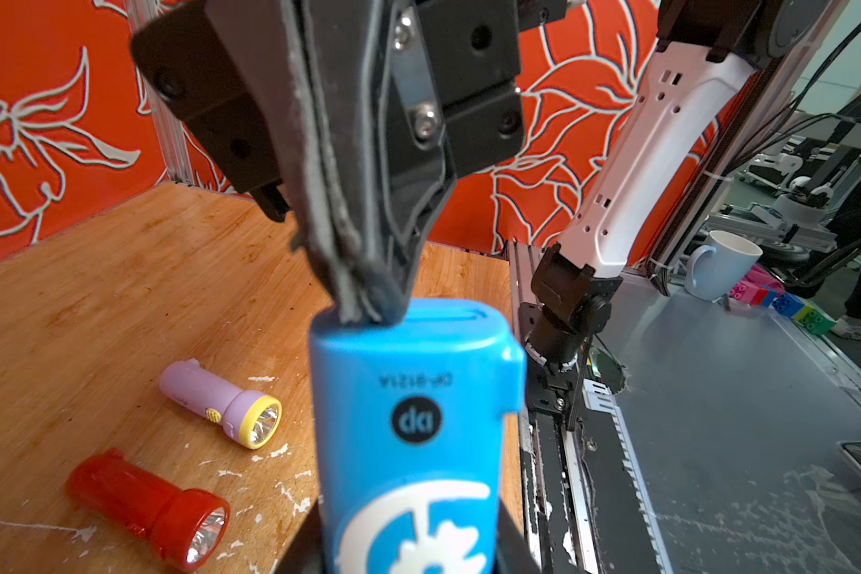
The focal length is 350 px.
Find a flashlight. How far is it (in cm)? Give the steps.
Location: (169, 516)
Edges: (74, 470), (218, 542)
Apparent size = √((218 − 74)² + (542 − 470)²) = 161 px
True size ≈ 12.7 cm
Distance from the camera = focal length × true size ÷ apparent size = 350 × 12.7 ÷ 161 = 27.6 cm
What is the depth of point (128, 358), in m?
0.397
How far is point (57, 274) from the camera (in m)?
0.482
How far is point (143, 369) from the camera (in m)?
0.389
